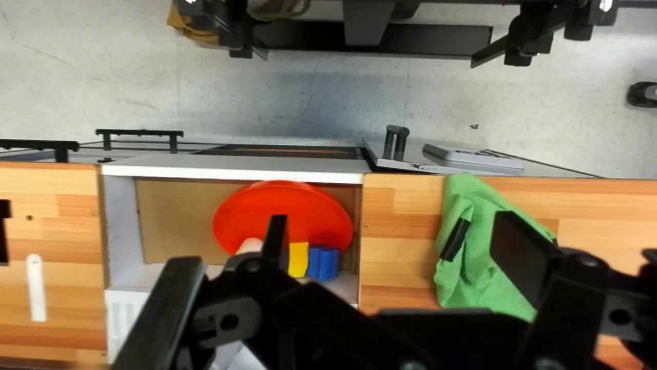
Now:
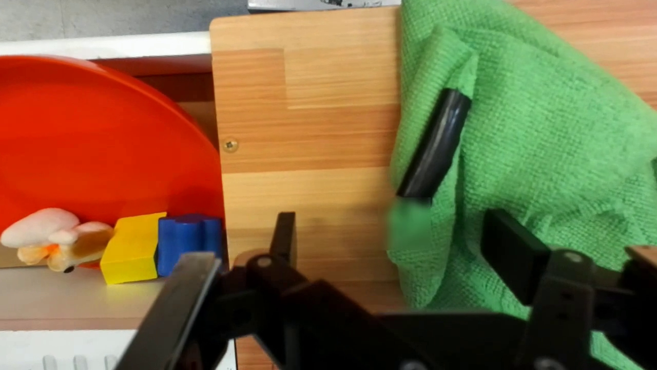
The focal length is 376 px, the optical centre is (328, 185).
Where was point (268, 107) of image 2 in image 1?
[384, 211]
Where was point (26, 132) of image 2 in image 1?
[259, 205]
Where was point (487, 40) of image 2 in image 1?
[478, 200]
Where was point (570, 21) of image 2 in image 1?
[514, 189]
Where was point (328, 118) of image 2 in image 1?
[410, 218]
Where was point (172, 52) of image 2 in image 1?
[341, 181]
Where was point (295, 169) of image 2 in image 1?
[393, 237]
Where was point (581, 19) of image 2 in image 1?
[519, 188]
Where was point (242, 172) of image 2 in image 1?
[370, 237]
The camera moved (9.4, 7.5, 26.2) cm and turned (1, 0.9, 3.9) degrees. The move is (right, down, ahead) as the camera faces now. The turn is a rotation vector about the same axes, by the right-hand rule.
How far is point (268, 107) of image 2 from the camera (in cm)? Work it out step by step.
In image 1: (384, 211)
Lens distortion: small
Without the rotation = (384, 211) rotated by (-1, -0.9, -3.9) degrees = (380, 214)
Parallax in x = 380 - 268 = 112 px
Pixels from centre = 380 - 328 = 52 px
Depth = (focal length * move right - pixels from centre * move ahead) / parallax = (376 * 9.4 - 52 * 26.2) / 112 = (3534.4 - 1362.4) / 112 = 2172 / 112 = 19.4 cm
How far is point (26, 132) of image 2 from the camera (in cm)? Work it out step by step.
In image 1: (259, 205)
Lens distortion: small
Without the rotation = (259, 205) rotated by (-1, -0.9, -3.9) degrees = (255, 217)
Parallax in x = 255 - 26 = 229 px
Pixels from centre = 255 - 328 = -73 px
Depth = (focal length * move right - pixels from centre * move ahead) / parallax = (376 * 9.4 - (-73) * 26.2) / 229 = (3534.4 - (-1912.6)) / 229 = 5447 / 229 = 23.8 cm
